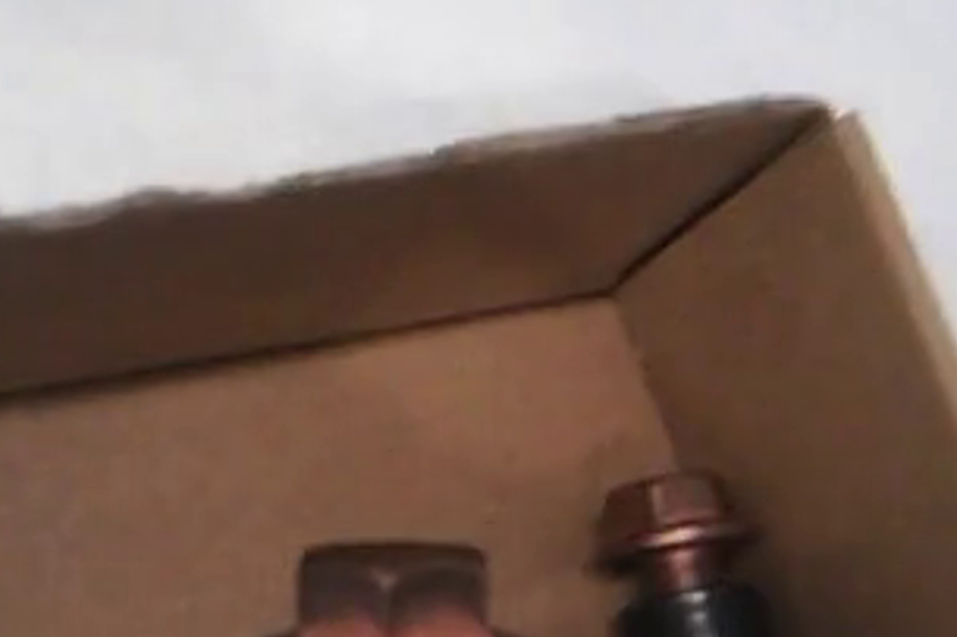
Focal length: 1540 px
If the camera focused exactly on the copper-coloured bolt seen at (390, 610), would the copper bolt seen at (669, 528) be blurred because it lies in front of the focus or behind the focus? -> behind the focus
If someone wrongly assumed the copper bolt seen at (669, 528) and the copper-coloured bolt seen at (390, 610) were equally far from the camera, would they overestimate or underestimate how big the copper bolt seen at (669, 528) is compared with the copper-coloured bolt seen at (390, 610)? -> underestimate
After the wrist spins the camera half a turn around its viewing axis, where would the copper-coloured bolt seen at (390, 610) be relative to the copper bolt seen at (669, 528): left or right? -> right
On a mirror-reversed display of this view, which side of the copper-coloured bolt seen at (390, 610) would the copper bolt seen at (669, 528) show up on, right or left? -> left
